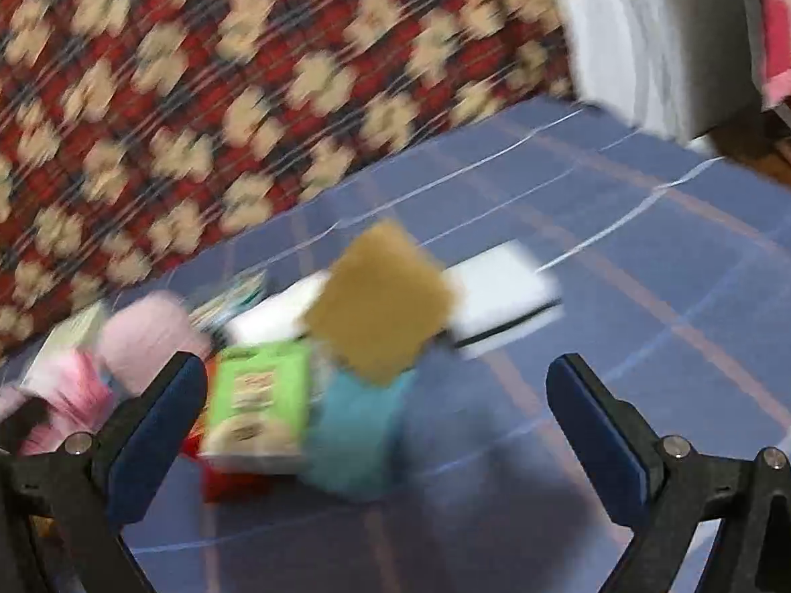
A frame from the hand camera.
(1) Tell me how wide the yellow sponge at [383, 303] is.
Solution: About 0.058 meters.
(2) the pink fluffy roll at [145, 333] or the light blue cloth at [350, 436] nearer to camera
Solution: The light blue cloth.
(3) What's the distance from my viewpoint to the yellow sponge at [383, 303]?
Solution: About 0.192 meters.
